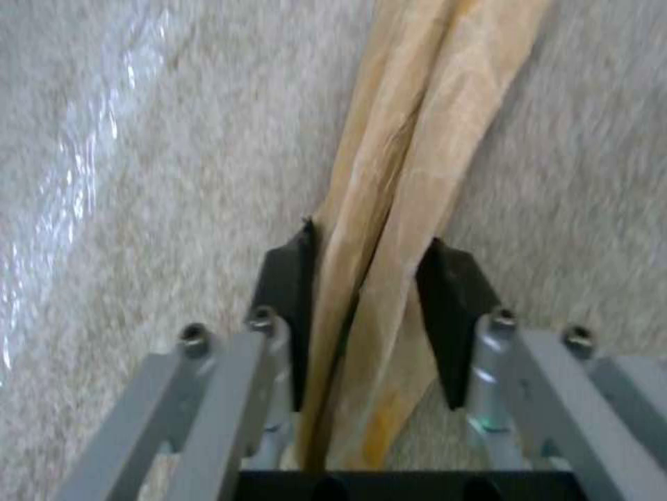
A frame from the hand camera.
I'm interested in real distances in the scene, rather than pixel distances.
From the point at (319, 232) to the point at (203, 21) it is 11 cm.
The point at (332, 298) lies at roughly 11 cm from the camera.
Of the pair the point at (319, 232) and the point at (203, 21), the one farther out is the point at (203, 21).
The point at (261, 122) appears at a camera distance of 16 cm.
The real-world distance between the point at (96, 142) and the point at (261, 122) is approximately 10 cm.
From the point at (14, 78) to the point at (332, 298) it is 23 cm.
